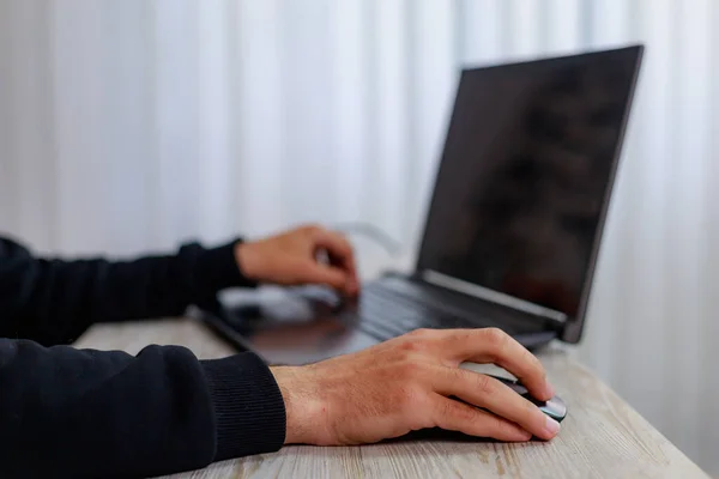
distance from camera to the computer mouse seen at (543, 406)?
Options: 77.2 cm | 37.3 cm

77.2 cm

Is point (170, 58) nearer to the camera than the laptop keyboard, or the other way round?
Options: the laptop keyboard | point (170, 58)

the laptop keyboard

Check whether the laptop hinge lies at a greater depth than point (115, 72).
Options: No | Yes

No

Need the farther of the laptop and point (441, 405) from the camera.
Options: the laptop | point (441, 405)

the laptop

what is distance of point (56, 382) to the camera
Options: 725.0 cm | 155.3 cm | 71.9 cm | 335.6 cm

71.9 cm

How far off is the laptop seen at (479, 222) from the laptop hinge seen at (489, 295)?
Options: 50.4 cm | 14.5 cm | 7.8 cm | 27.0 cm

7.8 cm

